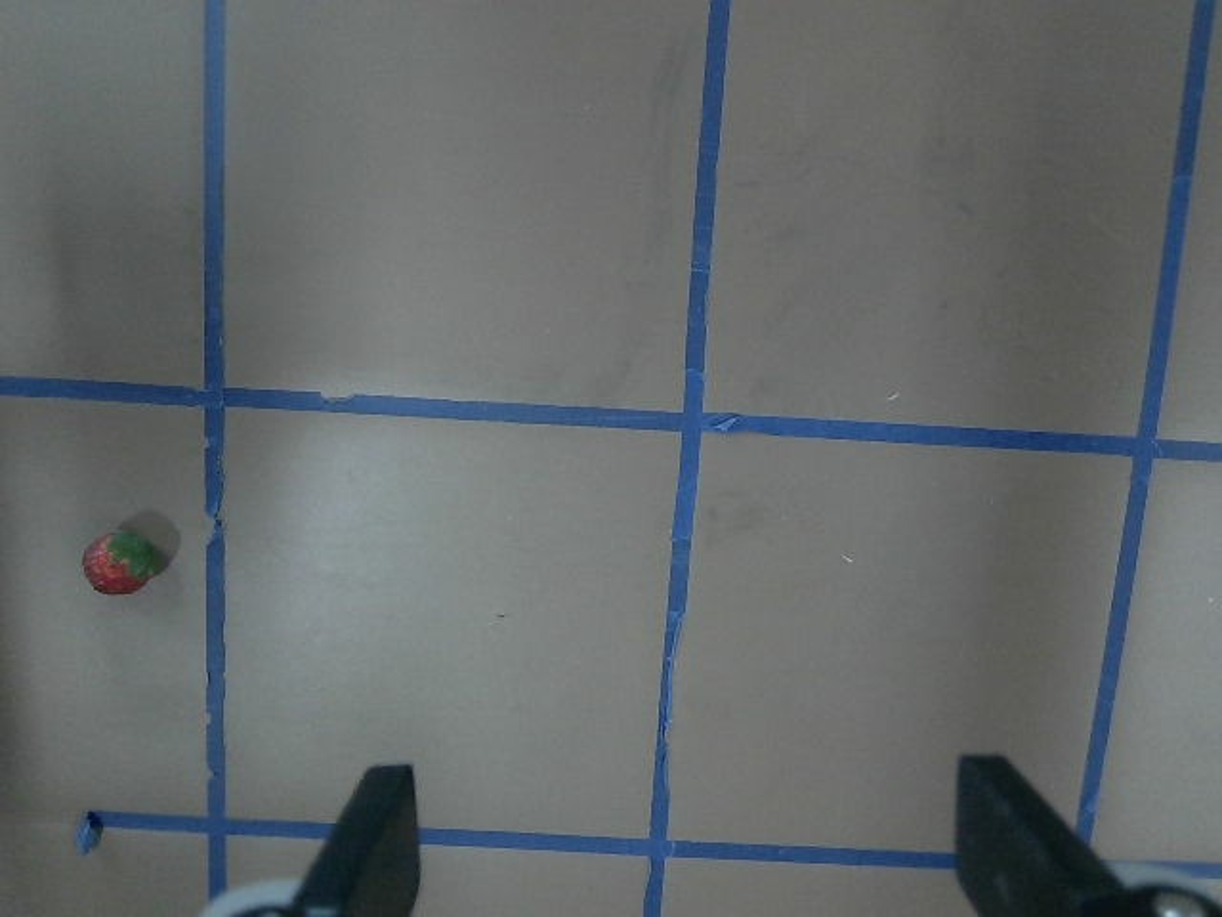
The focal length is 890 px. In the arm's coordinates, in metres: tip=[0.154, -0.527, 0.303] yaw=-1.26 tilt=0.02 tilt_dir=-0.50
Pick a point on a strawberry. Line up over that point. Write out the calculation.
Strawberry: at (121, 562)
Going straight down, the gripper lands at: (634, 520)
Error right in the picture: about -0.253 m
Error up in the picture: about -0.010 m
Picture right, in the arm's axes = (cos(yaw), sin(yaw)) = (cos(-1.26), sin(-1.26)) = (0.306, -0.952)
Picture up, in the arm's axes = (-sin(yaw), cos(yaw)) = (0.952, 0.306)
Move = error right * picture right + error up * picture up = -0.253 * (0.306, -0.952) + (-0.010) * (0.952, 0.306) = (-0.087, 0.238) m
New position = tip + move = (0.154, -0.527) + (-0.087, 0.238) = (0.067, -0.289) m
Length of the move = sqrt((-0.087)^2 + 0.238^2) = 0.253 m
Lined up before moving (within 0.02 m)? 0.253 >= 0.02, so no
